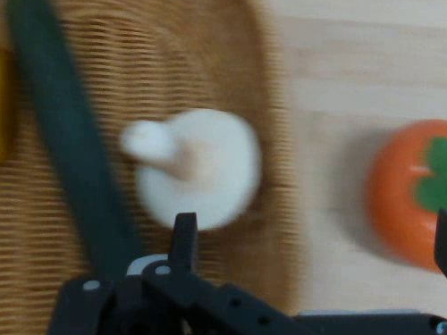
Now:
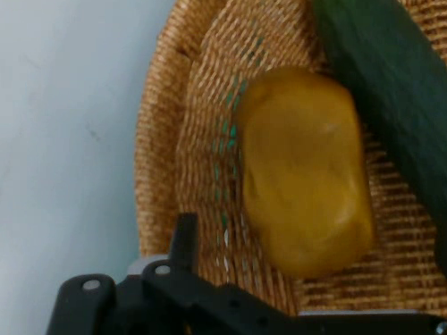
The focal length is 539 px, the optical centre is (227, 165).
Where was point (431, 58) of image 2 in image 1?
[55, 43]
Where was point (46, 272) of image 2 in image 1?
out of view
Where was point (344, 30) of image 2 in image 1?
[13, 16]
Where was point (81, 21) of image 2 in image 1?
out of view
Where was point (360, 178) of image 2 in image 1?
out of view
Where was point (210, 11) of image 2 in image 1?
out of view
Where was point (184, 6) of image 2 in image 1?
out of view
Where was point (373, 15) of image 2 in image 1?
[31, 10]
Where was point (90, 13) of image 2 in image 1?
out of view
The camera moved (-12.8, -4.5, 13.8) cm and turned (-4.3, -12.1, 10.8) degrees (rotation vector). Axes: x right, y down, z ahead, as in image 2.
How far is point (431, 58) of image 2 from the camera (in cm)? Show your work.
Same point in image 1: (55, 43)
Lens distortion: small
Without the rotation = (55, 43) rotated by (4.3, 12.1, -10.8) degrees = (149, 30)
Shift in x = 149 − 431 = -282 px
Pixels from centre = 149 − 227 = -78 px
Depth = (focal length × move right − pixels from centre × move ahead) ÷ shift = (539 × (-12.8) − (-78) × 13.8) ÷ (-282) = (-6899.2 − (-1076.4)) ÷ (-282) = -5822.8 ÷ (-282) = 20.6 cm
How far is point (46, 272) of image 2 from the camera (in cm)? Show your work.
Same point in image 1: out of view, so can't triangulate
Depth by eye ≈ 29.8 cm
